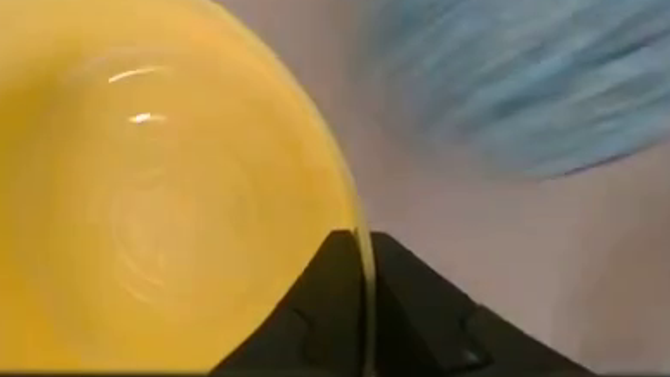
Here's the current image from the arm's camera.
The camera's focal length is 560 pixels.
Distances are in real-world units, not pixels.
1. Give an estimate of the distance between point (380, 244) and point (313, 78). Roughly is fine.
Estimated: 15 cm.
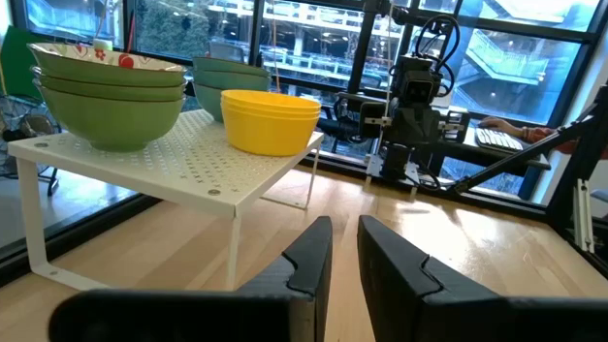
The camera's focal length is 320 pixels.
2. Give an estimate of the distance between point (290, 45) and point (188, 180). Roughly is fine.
Estimated: 230 cm.
